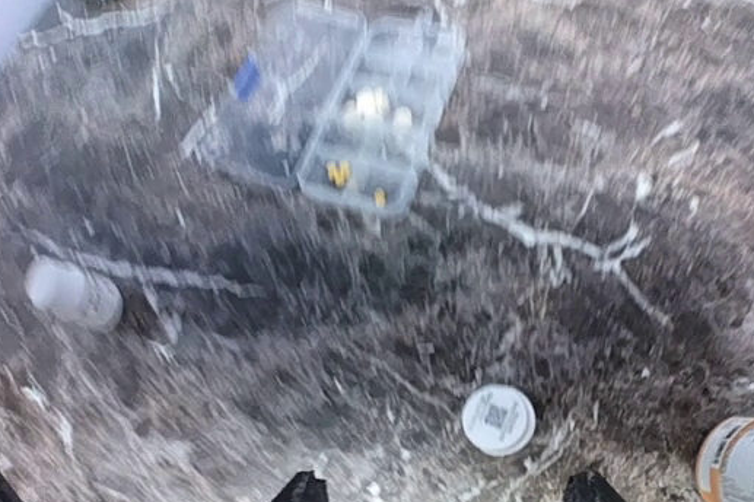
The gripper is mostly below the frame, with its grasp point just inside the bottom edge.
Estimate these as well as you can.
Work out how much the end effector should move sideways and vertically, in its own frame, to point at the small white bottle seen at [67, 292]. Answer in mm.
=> Shift 226 millimeters left and 42 millimeters down.
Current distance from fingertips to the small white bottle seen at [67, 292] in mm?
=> Close to 269 millimeters.
